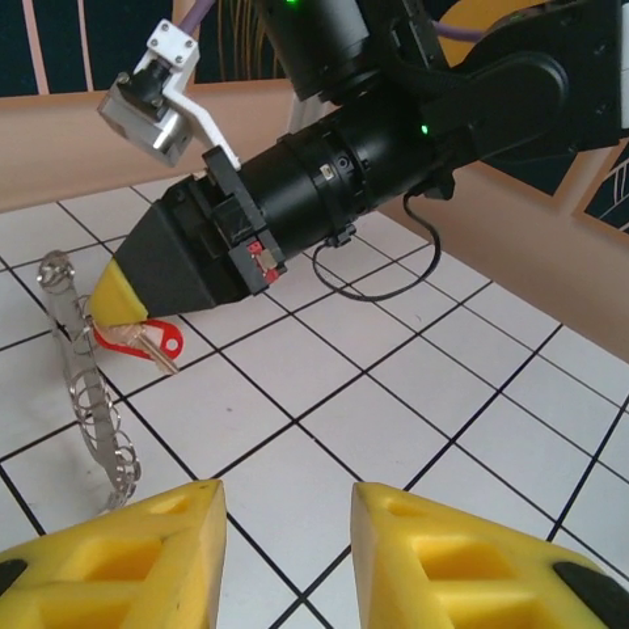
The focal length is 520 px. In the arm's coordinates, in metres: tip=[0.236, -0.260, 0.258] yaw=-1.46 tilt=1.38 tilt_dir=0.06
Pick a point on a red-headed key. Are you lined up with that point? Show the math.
Red-headed key: pixel (136, 341)
Where the gripper would land if it went straight down: below the image
Gap right in the image ≈ -0.055 m
Gap up in the image ≈ 0.155 m
Image right, in the arm's axes = (cos(yaw), sin(yaw)) = (cos(-1.46), sin(-1.46)) = (0.111, -0.994)
Image up, in the arm's axes = (-sin(yaw), cos(yaw)) = (0.994, 0.111)
Move = gap right * image right + gap up * image up = -0.055 * (0.111, -0.994) + 0.155 * (0.994, 0.111) = (0.148, 0.072) m
Goal = tip + move = (0.236, -0.260) + (0.148, 0.072) = (0.384, -0.188) m
Distance to move = sqrt(0.148^2 + 0.072^2) = 0.165 m
Lined up (within 0.02 m)? 0.165 >= 0.02, so no
